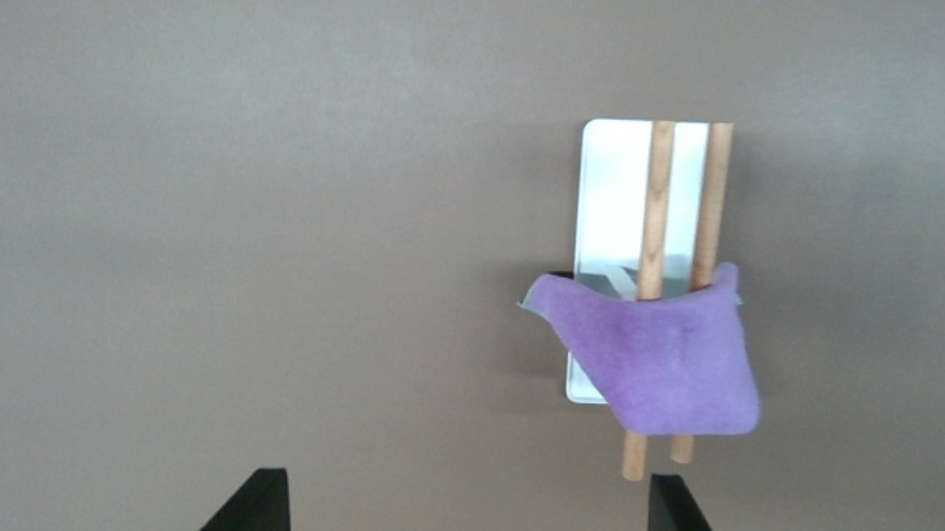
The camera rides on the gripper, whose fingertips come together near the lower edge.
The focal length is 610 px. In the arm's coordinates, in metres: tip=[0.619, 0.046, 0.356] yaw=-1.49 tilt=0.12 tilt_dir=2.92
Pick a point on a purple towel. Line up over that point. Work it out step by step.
Purple towel: at (668, 364)
Going straight down, the gripper lands at: (512, 264)
Error right in the image ≈ 0.102 m
Error up in the image ≈ -0.041 m
Image right, in the arm's axes = (cos(yaw), sin(yaw)) = (cos(-1.49), sin(-1.49)) = (0.081, -0.997)
Image up, in the arm's axes = (-sin(yaw), cos(yaw)) = (0.997, 0.081)
Move = error right · image right + error up · image up = 0.102 · (0.081, -0.997) + (-0.041) · (0.997, 0.081) = (-0.033, -0.105) m
Target = tip + move = (0.619, 0.046) + (-0.033, -0.105) = (0.586, -0.059) m
Length of the move = √((-0.033)² + (-0.105)²) = 0.110 m
Lined up already (within 0.02 m)? 0.110 ≥ 0.02, so no
